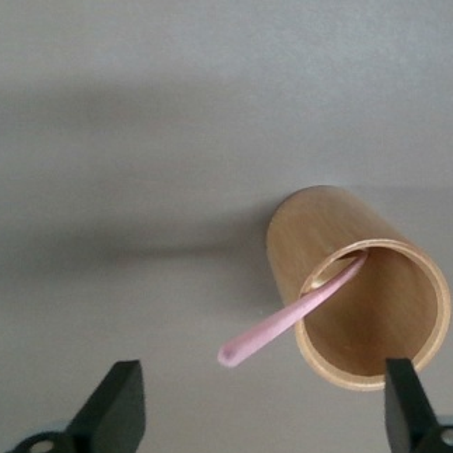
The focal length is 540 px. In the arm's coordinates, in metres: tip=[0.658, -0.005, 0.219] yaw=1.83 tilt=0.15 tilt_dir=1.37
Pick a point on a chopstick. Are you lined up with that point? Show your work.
Chopstick: at (289, 324)
Going straight down, the gripper lands at: (238, 210)
Offset right in the picture ≈ 0.015 m
Offset up in the picture ≈ -0.012 m
Picture right, in the arm's axes = (cos(yaw), sin(yaw)) = (cos(1.83), sin(1.83)) = (-0.256, 0.967)
Picture up, in the arm's axes = (-sin(yaw), cos(yaw)) = (-0.967, -0.256)
Move = offset right × picture right + offset up × picture up = 0.015 × (-0.256, 0.967) + (-0.012) × (-0.967, -0.256) = (0.008, 0.018) m
Target = tip + move = (0.658, -0.005) + (0.008, 0.018) = (0.666, 0.013) m
Length of the move = √(0.008² + 0.018²) = 0.01970 m
Lined up (within 0.02 m)? 0.01970 < 0.02, so yes
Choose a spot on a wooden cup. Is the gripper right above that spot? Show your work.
Wooden cup: at (373, 298)
Going straight down, the gripper lands at: (238, 210)
Offset right in the picture ≈ 0.082 m
Offset up in the picture ≈ -0.049 m
Picture right, in the arm's axes = (cos(yaw), sin(yaw)) = (cos(1.83), sin(1.83)) = (-0.256, 0.967)
Picture up, in the arm's axes = (-sin(yaw), cos(yaw)) = (-0.967, -0.256)
Move = offset right × picture right + offset up × picture up = 0.082 × (-0.256, 0.967) + (-0.049) × (-0.967, -0.256) = (0.026, 0.092) m
Target = tip + move = (0.658, -0.005) + (0.026, 0.092) = (0.684, 0.087) m
Length of the move = √(0.026² + 0.092²) = 0.096 m
Lined up (within 0.02 m)? 0.096 ≥ 0.02, so no
